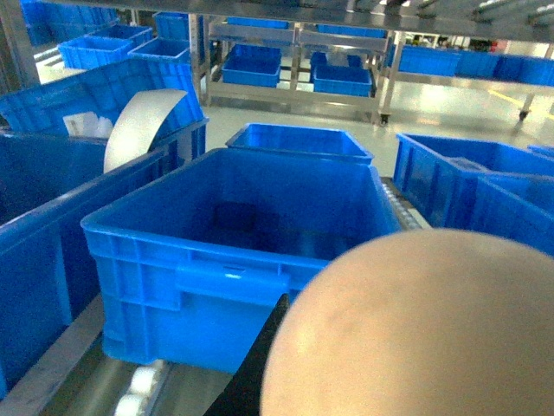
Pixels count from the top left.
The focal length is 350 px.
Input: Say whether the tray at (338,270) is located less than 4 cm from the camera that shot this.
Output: no
